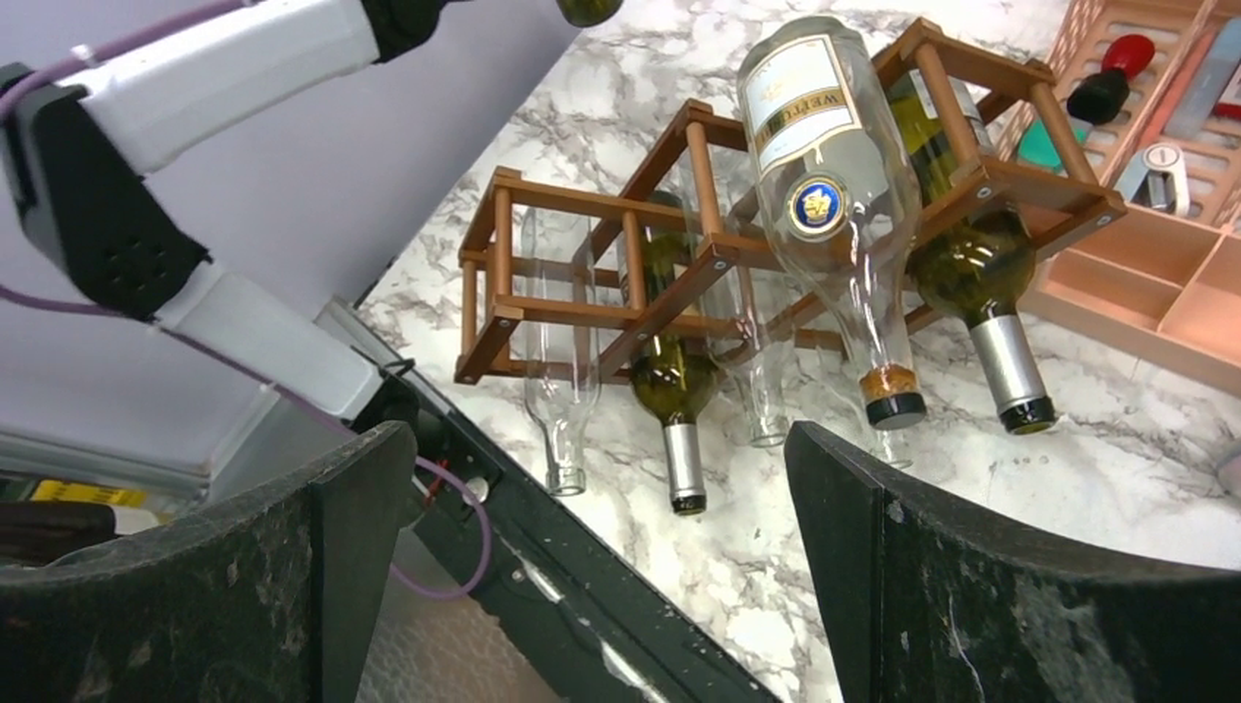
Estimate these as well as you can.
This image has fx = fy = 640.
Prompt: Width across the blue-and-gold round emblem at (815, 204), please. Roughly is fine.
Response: 3 cm.

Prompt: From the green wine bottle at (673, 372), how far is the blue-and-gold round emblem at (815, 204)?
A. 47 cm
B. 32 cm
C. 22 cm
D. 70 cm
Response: C.

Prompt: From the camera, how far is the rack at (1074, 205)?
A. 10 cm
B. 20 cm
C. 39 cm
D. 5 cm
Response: C.

